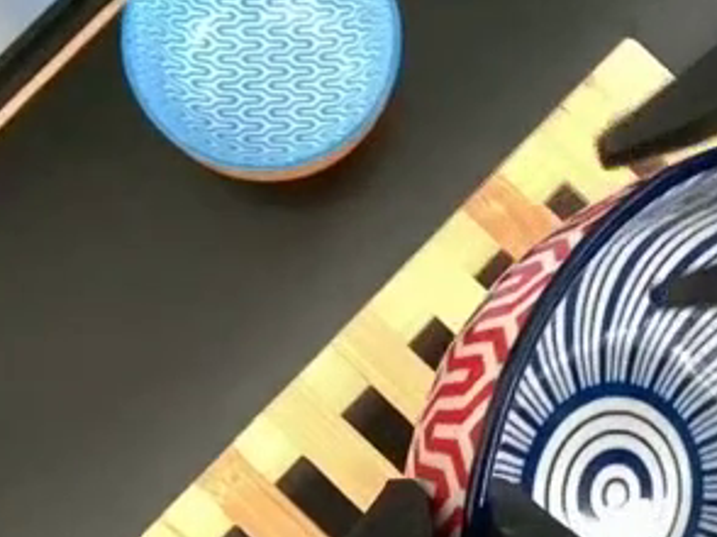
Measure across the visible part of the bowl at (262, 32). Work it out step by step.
Actual size: about 12.0 cm
Edge pixels: (125, 65), (396, 65)
Size in the image = 396 - 125 = 271 px
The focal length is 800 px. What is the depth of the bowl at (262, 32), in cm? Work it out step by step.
Distance = focal length * actual size / size in the image = 800 * 12.0 / 271 = 35.4 cm
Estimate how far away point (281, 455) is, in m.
0.229
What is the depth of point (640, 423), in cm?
14.9
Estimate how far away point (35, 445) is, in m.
0.383
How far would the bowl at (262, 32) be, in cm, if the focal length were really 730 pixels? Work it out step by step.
Distance = focal length * actual size / size in the image = 730 * 12.0 / 271 = 32.3 cm
